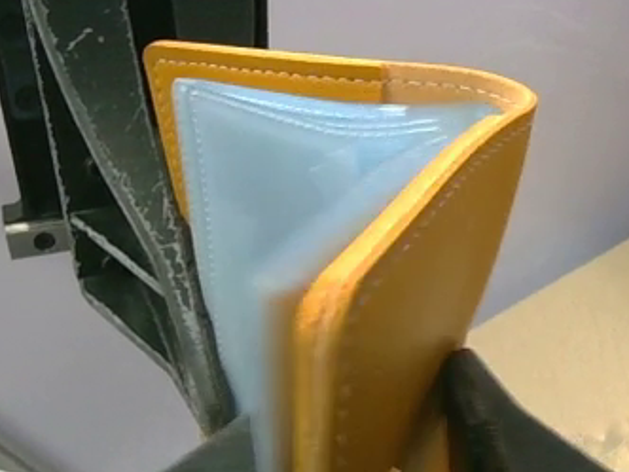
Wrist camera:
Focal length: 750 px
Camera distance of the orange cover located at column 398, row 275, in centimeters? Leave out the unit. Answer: 9.2
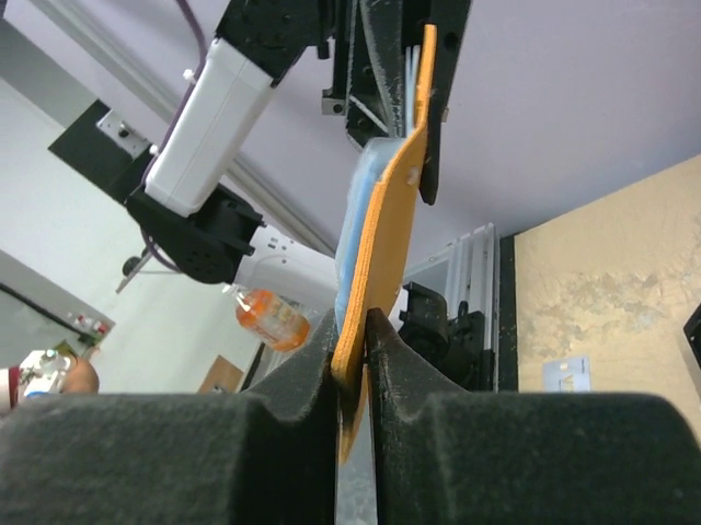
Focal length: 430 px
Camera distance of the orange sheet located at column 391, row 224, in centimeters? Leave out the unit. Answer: 13.4
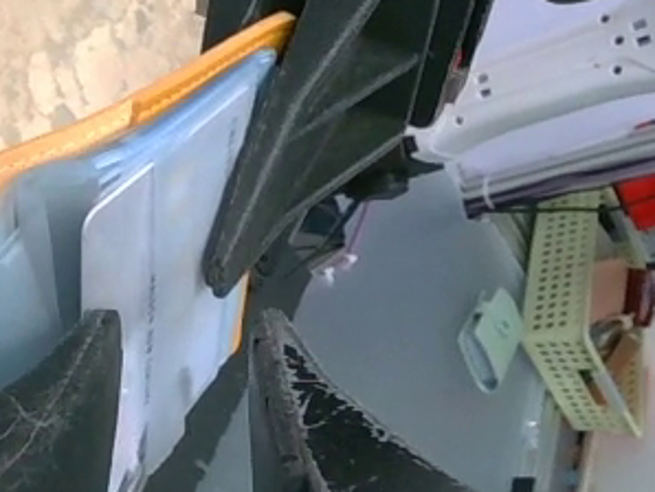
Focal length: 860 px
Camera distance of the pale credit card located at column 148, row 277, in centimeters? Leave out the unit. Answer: 15.7
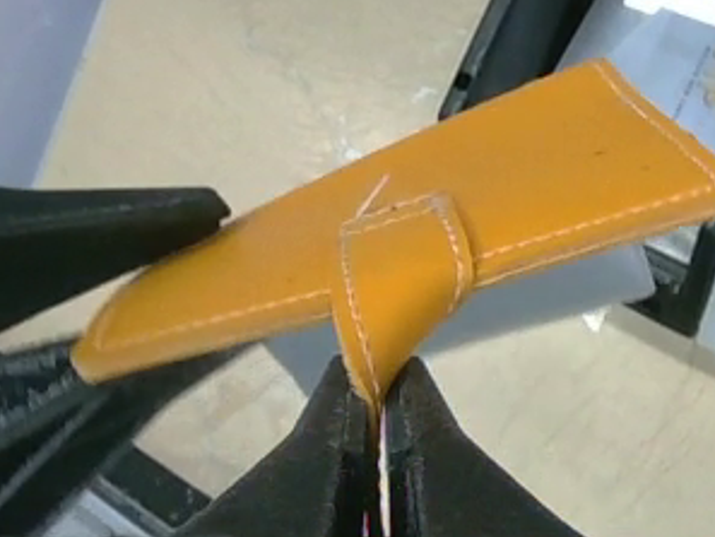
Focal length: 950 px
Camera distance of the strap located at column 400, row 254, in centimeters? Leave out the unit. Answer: 13.7
